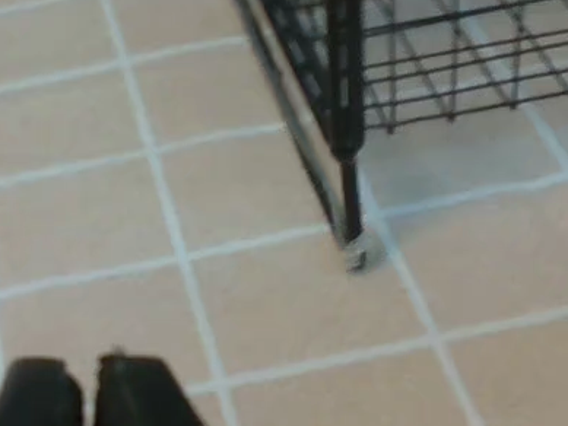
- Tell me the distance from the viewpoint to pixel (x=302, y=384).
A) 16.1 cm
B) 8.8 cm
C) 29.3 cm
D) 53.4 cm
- C) 29.3 cm
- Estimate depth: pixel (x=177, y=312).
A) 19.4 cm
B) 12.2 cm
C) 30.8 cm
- C) 30.8 cm
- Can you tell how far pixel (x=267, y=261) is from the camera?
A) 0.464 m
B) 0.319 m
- B) 0.319 m
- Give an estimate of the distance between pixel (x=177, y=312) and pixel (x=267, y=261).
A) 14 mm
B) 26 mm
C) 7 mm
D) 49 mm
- B) 26 mm
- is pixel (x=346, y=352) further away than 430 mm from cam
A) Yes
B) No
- B) No
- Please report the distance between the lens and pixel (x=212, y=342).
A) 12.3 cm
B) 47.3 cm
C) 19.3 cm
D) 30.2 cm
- D) 30.2 cm
